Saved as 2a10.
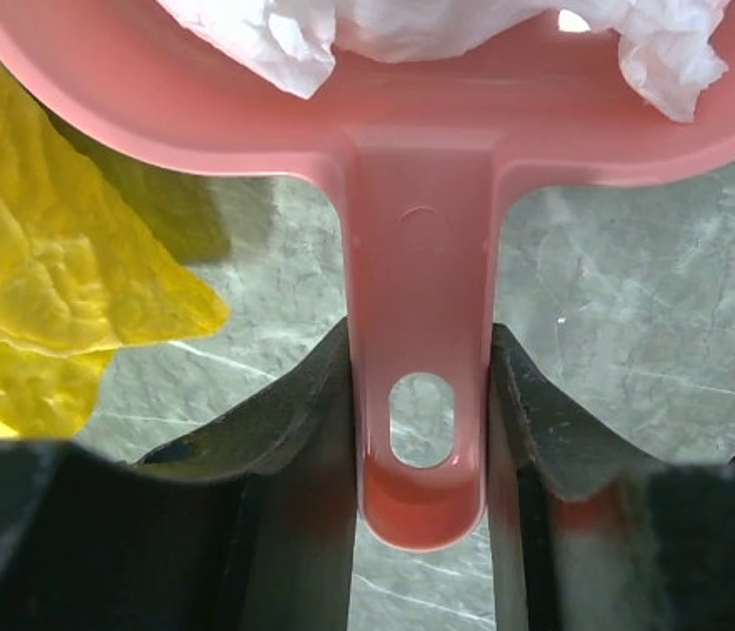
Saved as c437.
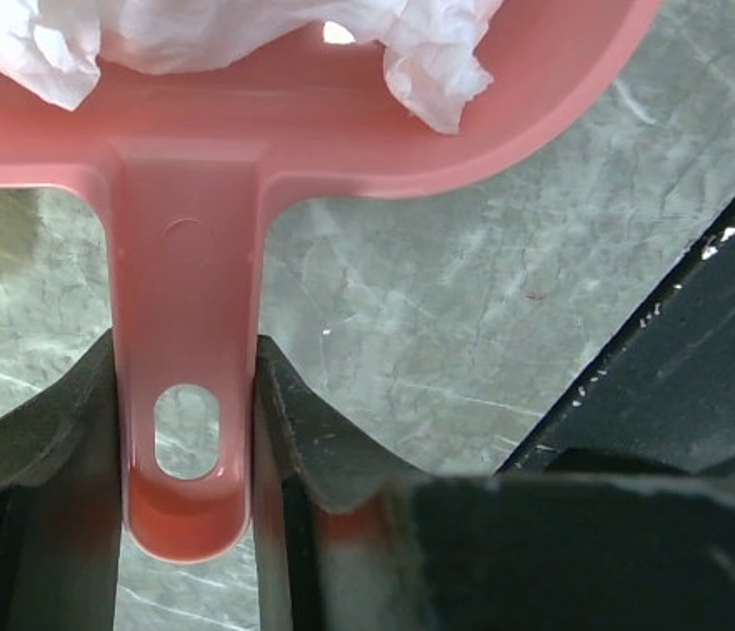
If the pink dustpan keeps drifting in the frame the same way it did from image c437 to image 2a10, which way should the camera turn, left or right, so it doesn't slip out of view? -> Right.
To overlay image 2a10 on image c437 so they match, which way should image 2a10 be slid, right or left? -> Left.
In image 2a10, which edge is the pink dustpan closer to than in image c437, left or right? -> Right.
